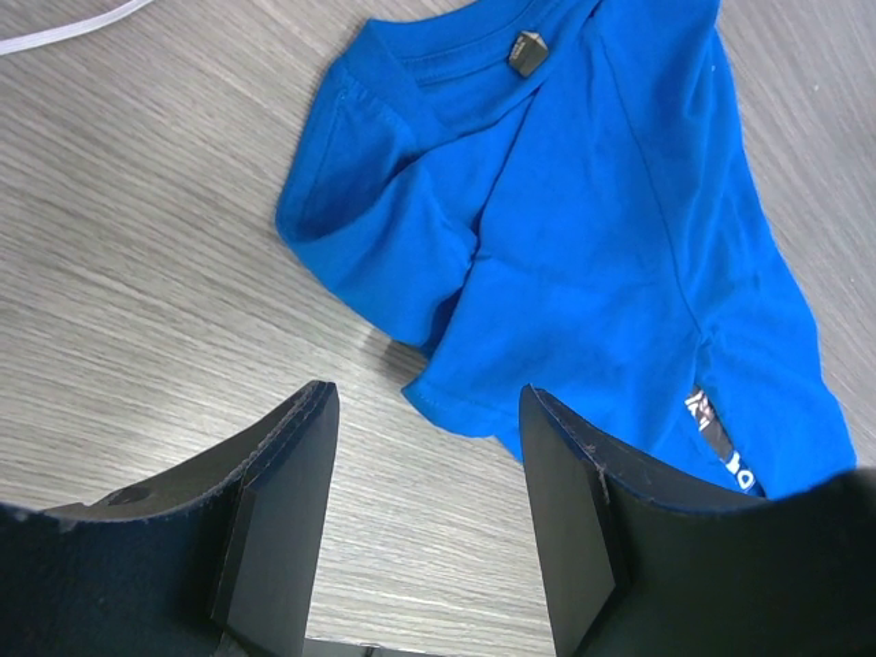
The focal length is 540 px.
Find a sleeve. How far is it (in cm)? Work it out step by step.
Location: (363, 219)
Edge pixels: (298, 145), (459, 289)
Size in the image = √((459 − 298)² + (289 − 145)²) = 216 px
Physical size ≈ 8.7 cm
Distance = focal length × physical size / size in the image = 540 × 8.7 / 216 = 21.8 cm
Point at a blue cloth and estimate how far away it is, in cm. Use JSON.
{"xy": [555, 229], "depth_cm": 27.0}
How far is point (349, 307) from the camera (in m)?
0.23
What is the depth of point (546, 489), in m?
0.11
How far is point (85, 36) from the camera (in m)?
0.17
